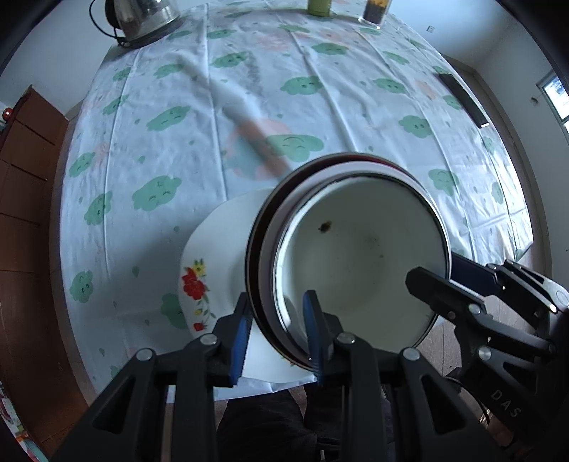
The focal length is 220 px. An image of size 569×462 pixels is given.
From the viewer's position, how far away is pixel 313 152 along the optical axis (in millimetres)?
243

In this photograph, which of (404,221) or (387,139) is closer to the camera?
(404,221)

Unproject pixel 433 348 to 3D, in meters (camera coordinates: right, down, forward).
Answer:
(0.891, 0.607, 0.903)

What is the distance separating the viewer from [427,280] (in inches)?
3.99

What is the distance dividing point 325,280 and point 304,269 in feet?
0.056

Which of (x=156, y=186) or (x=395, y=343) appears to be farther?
(x=156, y=186)

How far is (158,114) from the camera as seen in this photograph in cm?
25.3

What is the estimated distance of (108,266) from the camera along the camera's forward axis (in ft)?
0.731

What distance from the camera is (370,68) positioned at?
0.273 meters

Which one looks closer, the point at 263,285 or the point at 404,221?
the point at 263,285

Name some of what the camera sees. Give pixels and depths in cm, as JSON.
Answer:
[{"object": "floral plate", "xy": [217, 263], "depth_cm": 19.9}]

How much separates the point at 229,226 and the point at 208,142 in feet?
0.426

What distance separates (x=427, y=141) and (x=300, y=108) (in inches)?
8.09

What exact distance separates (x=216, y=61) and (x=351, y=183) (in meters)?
0.360

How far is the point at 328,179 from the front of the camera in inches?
3.92

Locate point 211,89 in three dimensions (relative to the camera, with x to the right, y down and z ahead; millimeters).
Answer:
(-101, -232, 257)

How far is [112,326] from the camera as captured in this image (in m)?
0.212

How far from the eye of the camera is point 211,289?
19.5 centimetres
